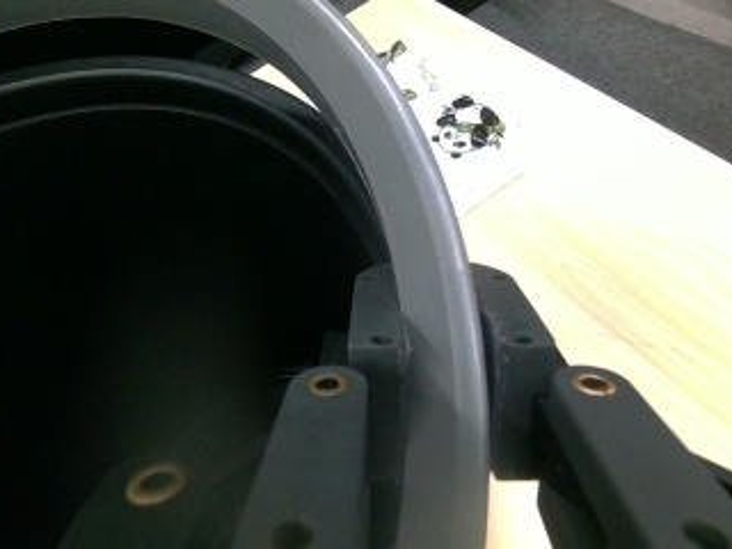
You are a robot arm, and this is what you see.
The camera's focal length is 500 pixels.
Seen from the camera, the point at x=671, y=195 lies at a depth of 0.413 m.
Seen from the camera, the point at x=721, y=296 lies at a depth of 0.363 m.
Seen from the camera, the point at x=172, y=81 lies at a depth of 0.169 m.
Seen from the camera, the point at x=701, y=417 lies at a depth of 0.325 m.
Seen from the camera, the point at x=72, y=113 lies at a depth of 0.174 m.
Seen from the camera, the point at x=12, y=156 lies at a depth of 0.177 m.
